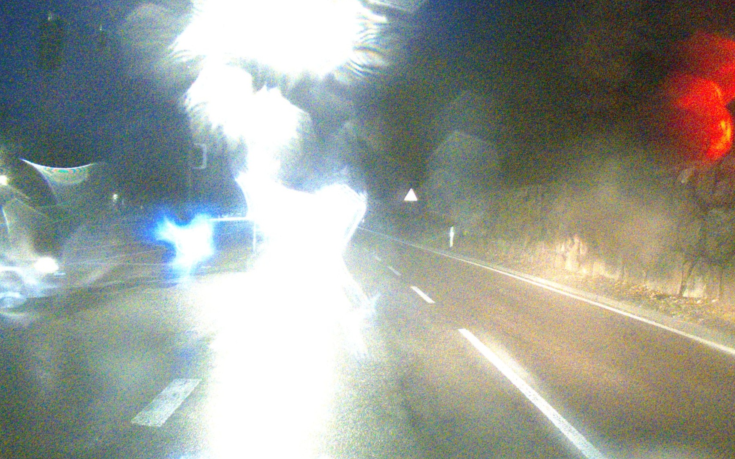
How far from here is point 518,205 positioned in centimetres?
2335

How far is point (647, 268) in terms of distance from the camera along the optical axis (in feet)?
45.0

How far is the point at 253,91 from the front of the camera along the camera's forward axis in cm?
2624

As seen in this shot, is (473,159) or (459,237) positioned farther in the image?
(473,159)

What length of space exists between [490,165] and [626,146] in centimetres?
1725

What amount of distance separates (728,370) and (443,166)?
44.3m

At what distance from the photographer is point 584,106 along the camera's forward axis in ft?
86.9

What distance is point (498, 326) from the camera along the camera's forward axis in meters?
9.95

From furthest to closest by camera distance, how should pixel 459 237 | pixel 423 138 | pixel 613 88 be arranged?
pixel 423 138 → pixel 459 237 → pixel 613 88

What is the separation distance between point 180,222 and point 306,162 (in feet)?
28.9

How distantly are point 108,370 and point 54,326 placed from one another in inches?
129

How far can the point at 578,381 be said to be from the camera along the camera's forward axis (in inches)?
267

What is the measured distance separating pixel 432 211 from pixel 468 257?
19946 mm

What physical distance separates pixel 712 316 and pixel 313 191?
18.6 meters

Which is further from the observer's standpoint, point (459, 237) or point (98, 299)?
point (459, 237)

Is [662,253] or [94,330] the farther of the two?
[662,253]

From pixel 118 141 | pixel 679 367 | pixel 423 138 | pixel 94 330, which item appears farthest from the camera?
pixel 423 138

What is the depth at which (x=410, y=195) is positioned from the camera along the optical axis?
4525 cm

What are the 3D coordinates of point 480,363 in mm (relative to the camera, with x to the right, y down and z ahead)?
(1246, 1408, 7600)

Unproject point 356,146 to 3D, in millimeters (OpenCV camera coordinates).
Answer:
(-712, -5125, 45019)

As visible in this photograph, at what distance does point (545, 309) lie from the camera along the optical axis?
1202cm

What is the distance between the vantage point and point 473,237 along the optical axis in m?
29.6

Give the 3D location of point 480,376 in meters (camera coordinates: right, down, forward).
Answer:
(1.16, 1.43, 7.08)
